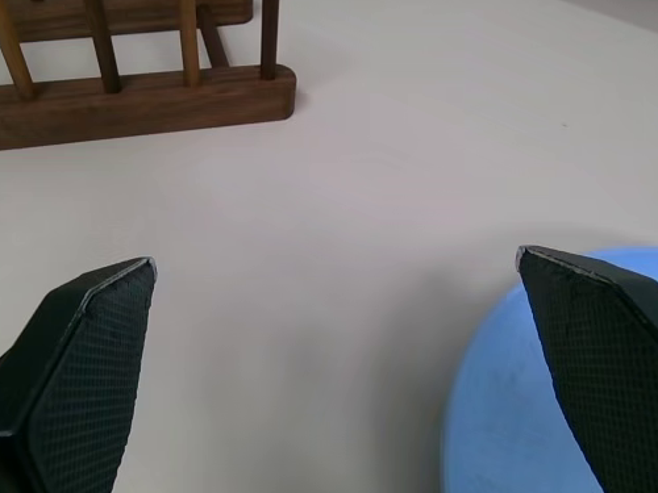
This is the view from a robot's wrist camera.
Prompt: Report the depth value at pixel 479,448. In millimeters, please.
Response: 140

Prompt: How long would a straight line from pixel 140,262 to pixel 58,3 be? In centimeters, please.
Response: 25.9

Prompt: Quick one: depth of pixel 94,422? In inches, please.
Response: 2.7

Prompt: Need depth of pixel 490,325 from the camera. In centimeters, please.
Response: 15.6

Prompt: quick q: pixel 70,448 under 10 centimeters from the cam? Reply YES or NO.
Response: YES

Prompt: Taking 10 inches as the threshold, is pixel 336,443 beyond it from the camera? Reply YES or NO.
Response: NO

